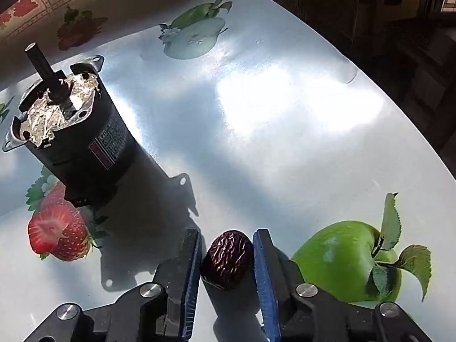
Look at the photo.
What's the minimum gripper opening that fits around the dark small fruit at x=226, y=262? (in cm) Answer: I'd put it at 1.9 centimeters.
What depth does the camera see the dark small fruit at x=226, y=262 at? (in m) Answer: That's 0.111 meters.
